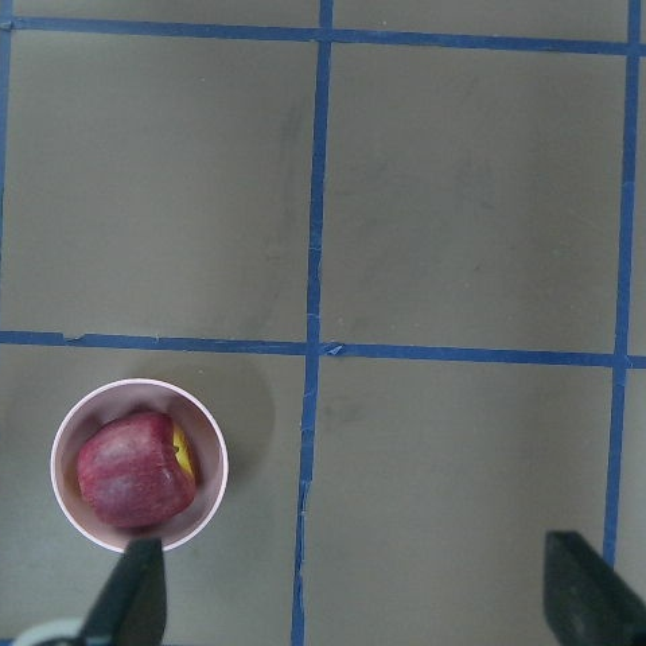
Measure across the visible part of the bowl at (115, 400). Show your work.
Actual size ≈ 11.9 cm
Opposite edges: (50, 469), (226, 460)
Size in the image = √((226 - 50)² + (469 - 460)²) = 176 px
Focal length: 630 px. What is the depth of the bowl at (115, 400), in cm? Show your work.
Depth = focal length × actual size / size in the image = 630 × 11.9 / 176 = 42.6 cm
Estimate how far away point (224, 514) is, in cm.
48.1
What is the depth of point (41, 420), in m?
0.477
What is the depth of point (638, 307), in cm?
47.5
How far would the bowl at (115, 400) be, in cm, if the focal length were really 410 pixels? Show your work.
Depth = focal length × actual size / size in the image = 410 × 11.9 / 176 = 27.7 cm
